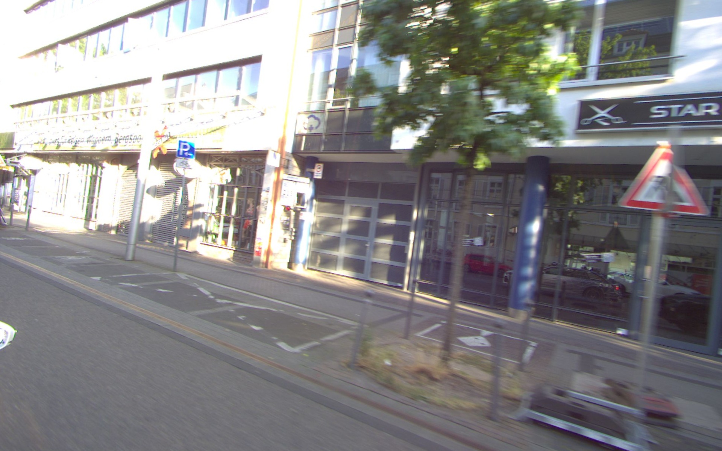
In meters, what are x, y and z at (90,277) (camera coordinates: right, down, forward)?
(-5.60, 0.84, 7.63)

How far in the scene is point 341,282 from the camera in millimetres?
10598

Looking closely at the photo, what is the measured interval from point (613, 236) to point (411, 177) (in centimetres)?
855

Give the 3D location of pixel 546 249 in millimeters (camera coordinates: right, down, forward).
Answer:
(6087, 446, 12318)

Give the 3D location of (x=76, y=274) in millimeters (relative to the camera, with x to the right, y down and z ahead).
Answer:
(-6030, 795, 7816)

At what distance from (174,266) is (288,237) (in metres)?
3.45

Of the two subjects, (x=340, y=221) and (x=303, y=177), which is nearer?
(x=303, y=177)

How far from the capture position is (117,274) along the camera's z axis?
8.36 meters

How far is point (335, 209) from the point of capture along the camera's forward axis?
46.1ft

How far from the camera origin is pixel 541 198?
8.32m

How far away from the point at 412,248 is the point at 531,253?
3.25 metres

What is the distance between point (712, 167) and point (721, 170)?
139 millimetres

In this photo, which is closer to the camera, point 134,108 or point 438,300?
point 438,300

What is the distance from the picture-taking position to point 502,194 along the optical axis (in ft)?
30.5

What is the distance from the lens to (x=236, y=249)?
12792 millimetres

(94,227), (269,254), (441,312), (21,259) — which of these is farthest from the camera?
(94,227)

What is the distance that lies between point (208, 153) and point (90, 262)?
18.9 feet

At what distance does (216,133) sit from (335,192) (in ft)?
14.9

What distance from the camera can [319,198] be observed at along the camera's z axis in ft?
41.2

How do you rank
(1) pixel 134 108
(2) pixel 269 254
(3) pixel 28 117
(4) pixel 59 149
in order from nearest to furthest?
(2) pixel 269 254, (1) pixel 134 108, (4) pixel 59 149, (3) pixel 28 117

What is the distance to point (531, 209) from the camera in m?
8.31

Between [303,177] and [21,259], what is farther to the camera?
[303,177]

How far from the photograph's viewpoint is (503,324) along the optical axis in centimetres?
767
